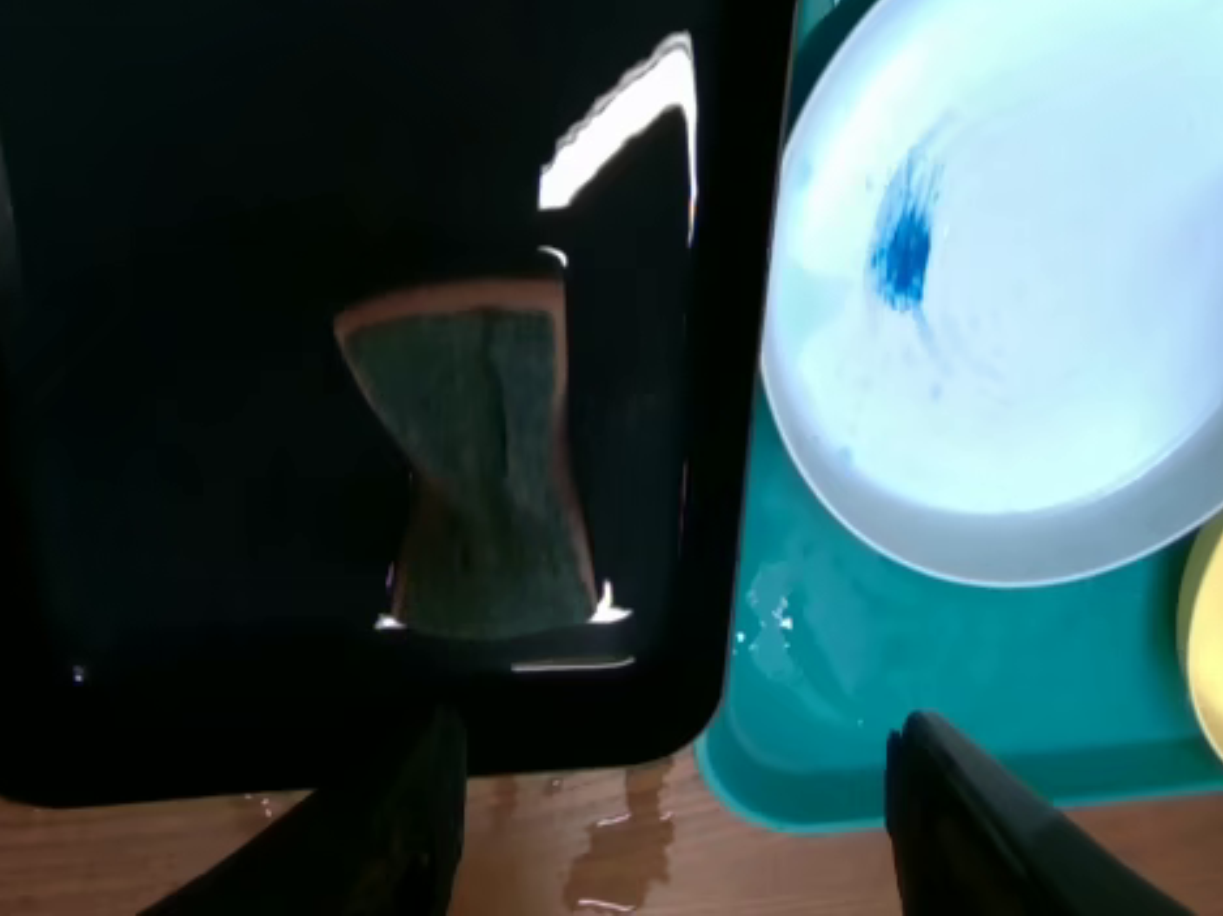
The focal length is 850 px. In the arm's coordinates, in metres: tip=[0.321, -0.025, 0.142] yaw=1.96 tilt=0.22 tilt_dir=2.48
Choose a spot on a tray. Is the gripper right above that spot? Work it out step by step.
Tray: at (872, 643)
Where the gripper would land: (576, 392)
Offset right in the image: about 0.094 m
Offset up in the image: about -0.090 m
Image right, in the arm's axes = (cos(yaw), sin(yaw)) = (cos(1.96), sin(1.96)) = (-0.379, 0.925)
Image up, in the arm's axes = (-sin(yaw), cos(yaw)) = (-0.925, -0.379)
Move = offset right * image right + offset up * image up = 0.094 * (-0.379, 0.925) + (-0.090) * (-0.925, -0.379) = (0.048, 0.121) m
Goal = tip + move = (0.321, -0.025) + (0.048, 0.121) = (0.369, 0.096) m
Distance to move = sqrt(0.048^2 + 0.121^2) = 0.130 m
Lined up (within 0.02 m)? 0.130 >= 0.02, so no
